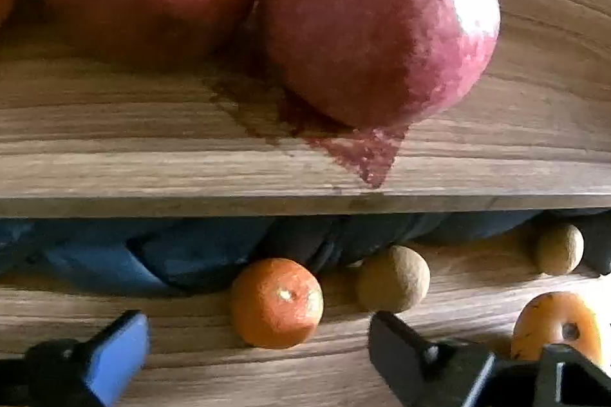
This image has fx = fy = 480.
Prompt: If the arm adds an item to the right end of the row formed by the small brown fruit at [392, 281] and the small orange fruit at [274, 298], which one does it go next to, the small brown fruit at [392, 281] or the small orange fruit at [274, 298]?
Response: the small brown fruit

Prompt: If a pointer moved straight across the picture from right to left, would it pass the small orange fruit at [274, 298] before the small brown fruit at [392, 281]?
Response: no

